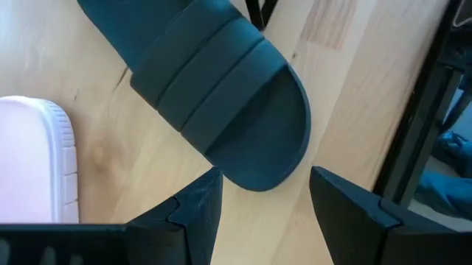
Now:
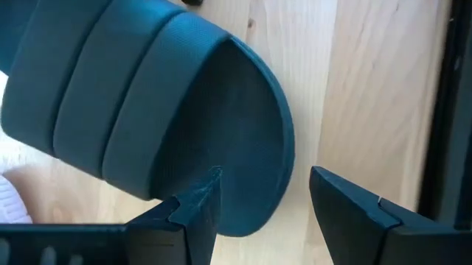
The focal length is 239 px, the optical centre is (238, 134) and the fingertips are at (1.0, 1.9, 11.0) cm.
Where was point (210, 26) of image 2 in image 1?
[279, 55]
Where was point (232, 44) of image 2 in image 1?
[287, 70]
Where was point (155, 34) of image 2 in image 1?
[247, 52]
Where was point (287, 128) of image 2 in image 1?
[307, 132]
